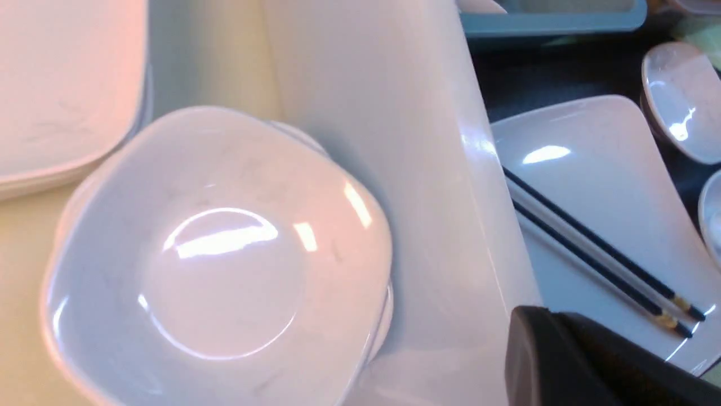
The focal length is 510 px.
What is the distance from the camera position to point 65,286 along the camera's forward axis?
0.551 feet

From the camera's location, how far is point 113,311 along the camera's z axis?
7.13 inches

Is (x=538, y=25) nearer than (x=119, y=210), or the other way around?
(x=119, y=210)

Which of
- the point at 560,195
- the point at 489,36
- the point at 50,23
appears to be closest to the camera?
the point at 50,23

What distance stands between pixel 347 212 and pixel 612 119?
1.058 feet

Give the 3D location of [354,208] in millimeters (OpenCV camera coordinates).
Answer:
(-4, 0, 228)

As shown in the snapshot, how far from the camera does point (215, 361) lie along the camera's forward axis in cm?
20.0

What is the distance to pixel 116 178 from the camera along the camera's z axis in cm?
19.1

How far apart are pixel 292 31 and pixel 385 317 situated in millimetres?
192

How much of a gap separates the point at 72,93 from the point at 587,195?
0.372m

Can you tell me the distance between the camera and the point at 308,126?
30.9 cm

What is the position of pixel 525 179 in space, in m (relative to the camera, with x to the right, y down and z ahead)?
(0.126, -0.024, 0.396)

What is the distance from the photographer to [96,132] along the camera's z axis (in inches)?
9.38

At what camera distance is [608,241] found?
1.368 feet

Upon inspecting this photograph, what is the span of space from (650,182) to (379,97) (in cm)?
32.4

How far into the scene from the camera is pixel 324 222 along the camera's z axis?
23.3 cm

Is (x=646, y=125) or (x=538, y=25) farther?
(x=646, y=125)

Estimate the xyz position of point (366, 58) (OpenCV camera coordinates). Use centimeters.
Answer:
(0.2, -7.4, 24.9)

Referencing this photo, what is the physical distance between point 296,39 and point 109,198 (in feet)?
0.549

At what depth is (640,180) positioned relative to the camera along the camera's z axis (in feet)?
1.477

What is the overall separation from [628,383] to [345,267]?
15.3 cm

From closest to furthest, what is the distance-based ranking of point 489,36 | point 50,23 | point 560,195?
point 50,23 → point 489,36 → point 560,195

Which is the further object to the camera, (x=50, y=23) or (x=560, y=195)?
(x=560, y=195)
